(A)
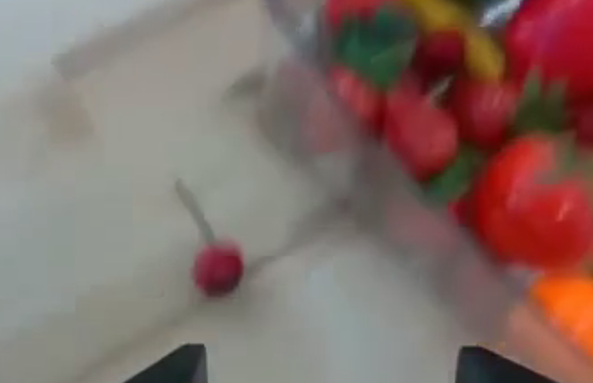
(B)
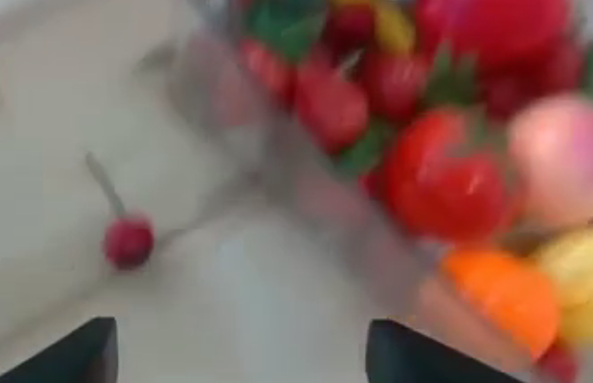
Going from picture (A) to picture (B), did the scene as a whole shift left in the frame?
Yes
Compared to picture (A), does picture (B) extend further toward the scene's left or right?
Right
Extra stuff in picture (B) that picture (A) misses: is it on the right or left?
Right
